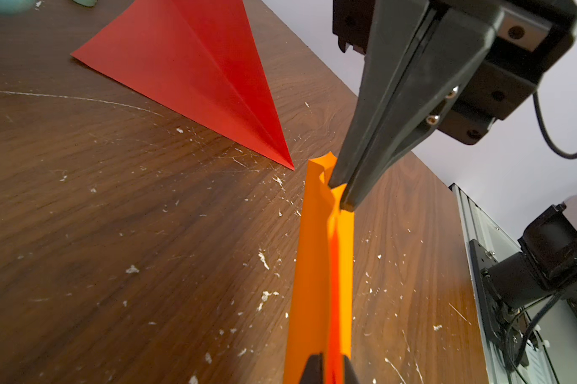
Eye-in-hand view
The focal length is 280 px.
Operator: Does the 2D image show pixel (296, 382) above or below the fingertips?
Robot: below
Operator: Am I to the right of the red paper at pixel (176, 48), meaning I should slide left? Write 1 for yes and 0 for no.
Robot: 1
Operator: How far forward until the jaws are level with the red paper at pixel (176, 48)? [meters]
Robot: 0.255
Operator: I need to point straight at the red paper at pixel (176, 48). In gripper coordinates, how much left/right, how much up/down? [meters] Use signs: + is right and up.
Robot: [-0.149, 0.085]
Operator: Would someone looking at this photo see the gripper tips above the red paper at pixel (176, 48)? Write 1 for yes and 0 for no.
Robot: 0
